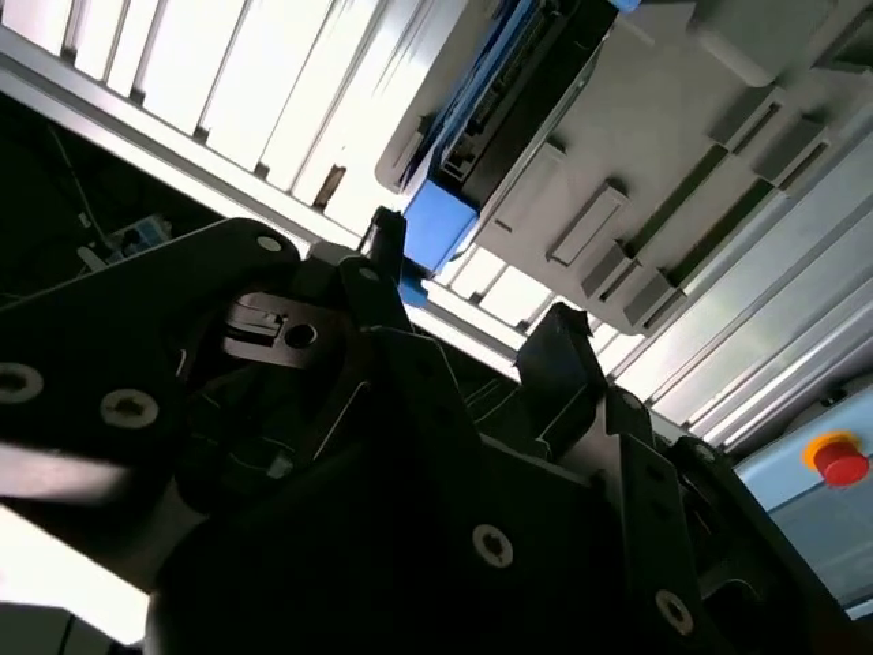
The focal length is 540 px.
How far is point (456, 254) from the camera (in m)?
0.186
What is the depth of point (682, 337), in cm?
37.6
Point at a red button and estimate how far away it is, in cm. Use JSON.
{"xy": [840, 464], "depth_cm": 35.7}
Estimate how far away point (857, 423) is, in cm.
36.3
